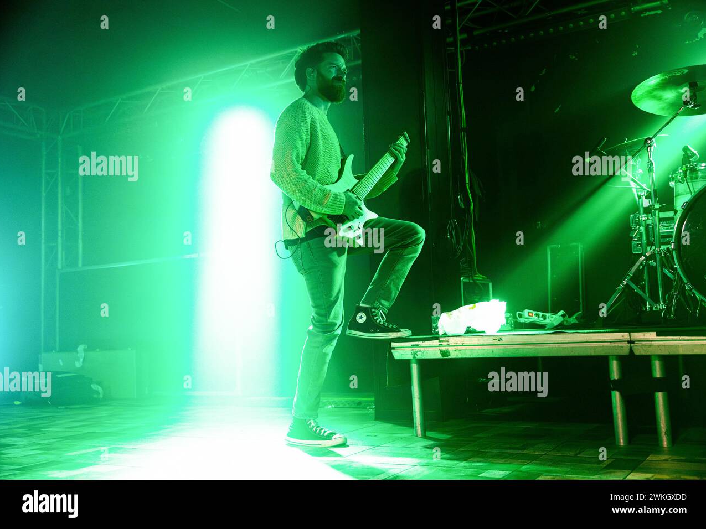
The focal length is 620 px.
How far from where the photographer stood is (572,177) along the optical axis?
6.24 meters

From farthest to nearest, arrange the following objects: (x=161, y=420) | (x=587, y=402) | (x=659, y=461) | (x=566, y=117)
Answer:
(x=566, y=117) → (x=161, y=420) → (x=587, y=402) → (x=659, y=461)

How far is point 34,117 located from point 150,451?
7030 mm

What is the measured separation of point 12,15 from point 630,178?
245 inches

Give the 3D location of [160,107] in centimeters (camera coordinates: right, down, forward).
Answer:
(-260, -212, 843)

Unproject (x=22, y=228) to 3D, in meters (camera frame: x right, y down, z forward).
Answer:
(-4.81, -0.52, 9.08)

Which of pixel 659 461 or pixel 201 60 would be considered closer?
pixel 659 461

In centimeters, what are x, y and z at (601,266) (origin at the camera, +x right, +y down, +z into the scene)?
(243, 2, 608)

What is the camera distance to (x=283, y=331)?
7.02 metres

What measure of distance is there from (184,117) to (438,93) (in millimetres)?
4820

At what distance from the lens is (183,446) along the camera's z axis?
3.71m

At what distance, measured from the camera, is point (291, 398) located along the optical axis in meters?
6.87

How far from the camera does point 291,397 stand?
22.8 ft

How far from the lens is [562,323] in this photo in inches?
183

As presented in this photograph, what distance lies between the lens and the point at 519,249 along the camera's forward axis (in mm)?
6211

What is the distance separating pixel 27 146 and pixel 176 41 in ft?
11.1

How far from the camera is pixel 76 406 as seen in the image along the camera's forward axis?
7.00m

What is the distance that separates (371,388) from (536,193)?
2.59 meters

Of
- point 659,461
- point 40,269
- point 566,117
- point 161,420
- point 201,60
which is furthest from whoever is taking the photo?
point 40,269

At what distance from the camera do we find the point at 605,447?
3.12m

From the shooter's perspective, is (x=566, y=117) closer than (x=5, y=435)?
No
